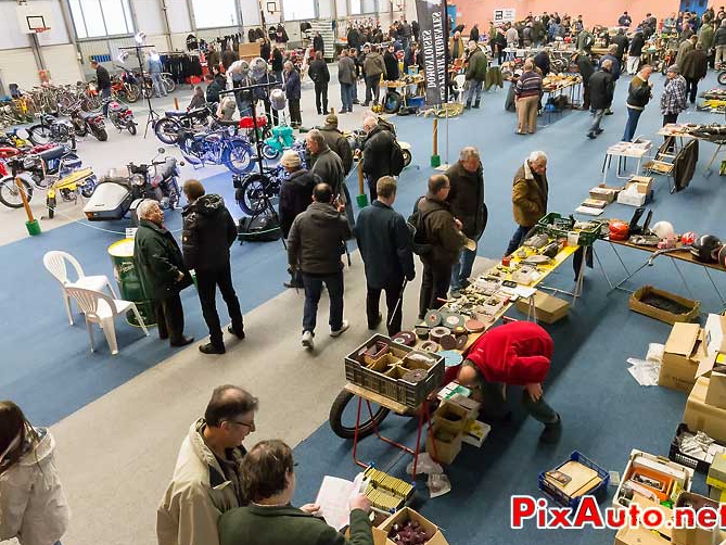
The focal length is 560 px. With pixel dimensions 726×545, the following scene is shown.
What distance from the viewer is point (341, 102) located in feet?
52.4

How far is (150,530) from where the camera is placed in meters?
3.34

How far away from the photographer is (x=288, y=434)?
13.4 feet

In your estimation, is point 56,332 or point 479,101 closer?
point 56,332

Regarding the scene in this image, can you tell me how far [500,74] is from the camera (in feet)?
56.0

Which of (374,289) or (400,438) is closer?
(400,438)

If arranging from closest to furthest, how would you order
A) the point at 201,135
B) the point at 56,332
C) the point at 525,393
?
the point at 525,393 < the point at 56,332 < the point at 201,135

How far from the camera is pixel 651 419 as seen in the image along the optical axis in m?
4.09

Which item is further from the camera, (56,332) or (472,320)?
(56,332)

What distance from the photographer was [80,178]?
8691mm

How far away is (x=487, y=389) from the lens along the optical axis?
12.7 ft

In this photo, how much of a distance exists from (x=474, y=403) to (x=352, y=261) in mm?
3080

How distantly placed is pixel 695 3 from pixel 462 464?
19.2 m

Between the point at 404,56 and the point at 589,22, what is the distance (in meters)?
7.75

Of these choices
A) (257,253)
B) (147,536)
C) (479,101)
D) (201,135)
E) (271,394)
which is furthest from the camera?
(479,101)

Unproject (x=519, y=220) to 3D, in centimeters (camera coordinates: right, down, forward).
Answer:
(160, -53, 572)

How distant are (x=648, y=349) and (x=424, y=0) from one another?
18.4 feet

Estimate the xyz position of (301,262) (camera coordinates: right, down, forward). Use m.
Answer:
(-0.54, -0.09, 4.85)

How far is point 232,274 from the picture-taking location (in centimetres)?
652

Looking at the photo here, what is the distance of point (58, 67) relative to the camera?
655 inches

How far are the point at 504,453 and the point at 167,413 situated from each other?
2579 mm

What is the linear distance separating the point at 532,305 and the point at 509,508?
6.54ft

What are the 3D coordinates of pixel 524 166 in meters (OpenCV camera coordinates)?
(1.59, -1.04, 5.50)
